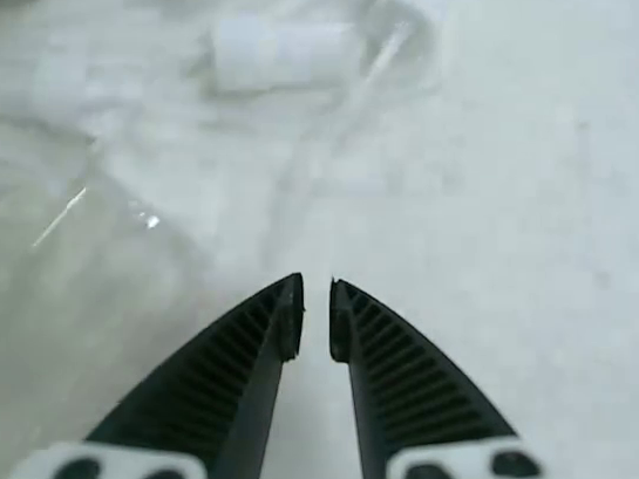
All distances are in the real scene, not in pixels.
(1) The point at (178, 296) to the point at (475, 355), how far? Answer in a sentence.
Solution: The distance of the point at (178, 296) from the point at (475, 355) is about 98 mm.
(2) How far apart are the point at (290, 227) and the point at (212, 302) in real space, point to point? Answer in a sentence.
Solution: In the real scene, the point at (290, 227) and the point at (212, 302) are separated by 36 mm, point to point.
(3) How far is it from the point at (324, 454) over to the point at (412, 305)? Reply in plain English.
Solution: Straight-line distance, the point at (324, 454) to the point at (412, 305): 54 mm.
